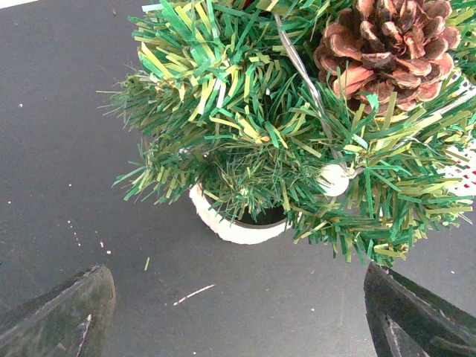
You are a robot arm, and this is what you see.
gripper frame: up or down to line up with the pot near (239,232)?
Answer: Move down.
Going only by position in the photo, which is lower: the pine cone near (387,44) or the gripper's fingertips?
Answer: The gripper's fingertips are lower in the photo.
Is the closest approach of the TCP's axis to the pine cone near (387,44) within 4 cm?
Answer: No
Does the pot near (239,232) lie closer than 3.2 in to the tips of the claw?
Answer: No
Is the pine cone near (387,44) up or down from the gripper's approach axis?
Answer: It's up in the gripper's frame.
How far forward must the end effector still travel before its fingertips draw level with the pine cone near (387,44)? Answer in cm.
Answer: 2.4 cm ahead.
